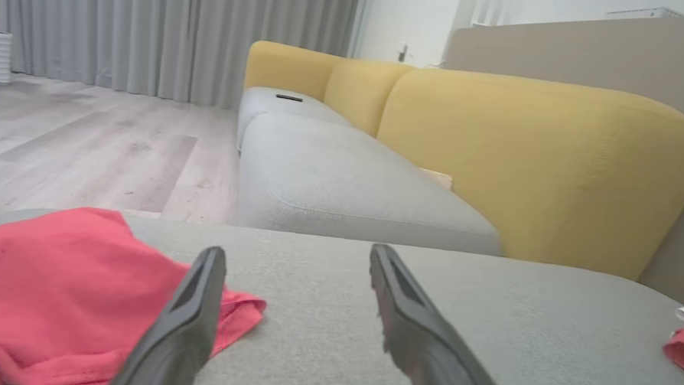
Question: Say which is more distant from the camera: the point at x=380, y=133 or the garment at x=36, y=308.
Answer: The point at x=380, y=133 is further away.

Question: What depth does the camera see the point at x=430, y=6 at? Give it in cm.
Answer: Around 225.7 cm.

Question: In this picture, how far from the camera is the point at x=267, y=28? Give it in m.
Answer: Close to 3.607 m.

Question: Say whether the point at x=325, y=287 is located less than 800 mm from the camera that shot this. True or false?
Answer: True.

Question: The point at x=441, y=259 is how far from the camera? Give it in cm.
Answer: Roughly 54.2 cm from the viewpoint.

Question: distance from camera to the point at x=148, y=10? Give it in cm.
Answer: Maybe 326.8 cm.

